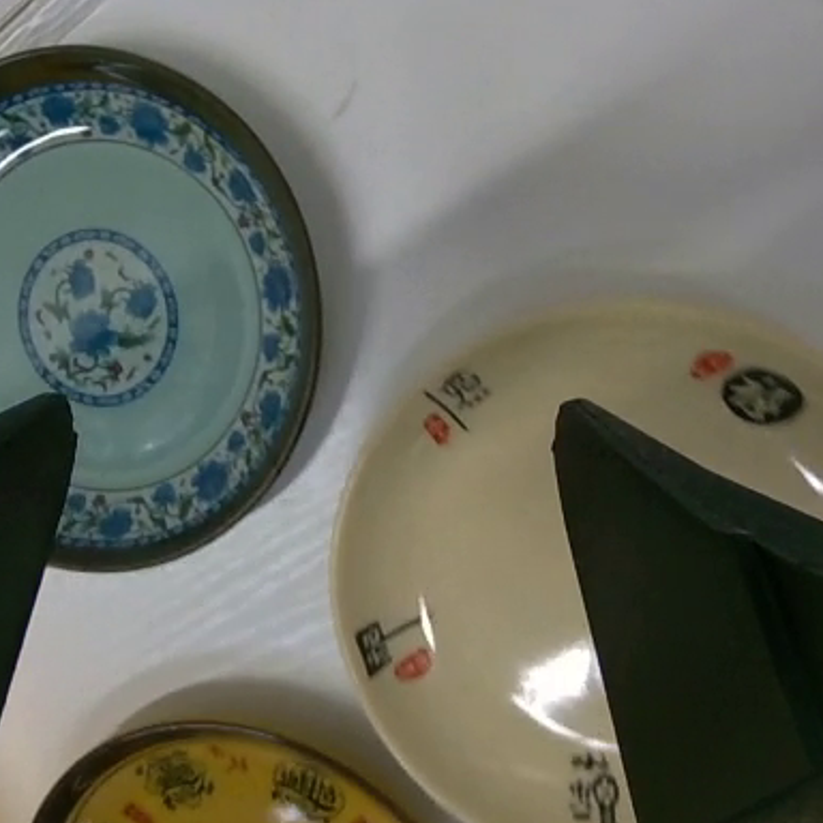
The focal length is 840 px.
Would the hand remain short of the blue-patterned plate at x=82, y=230 following a 160 mm forward move along its axis?
No.
To center the gripper on the yellow-patterned plate at x=178, y=774, go left or right?
Left.
In the left-right direction, how far is the cream plate at x=459, y=616 from the fingers?
Right: 38 mm.
Does the blue-patterned plate at x=82, y=230 appear on the right-hand side relative to the gripper?
No.
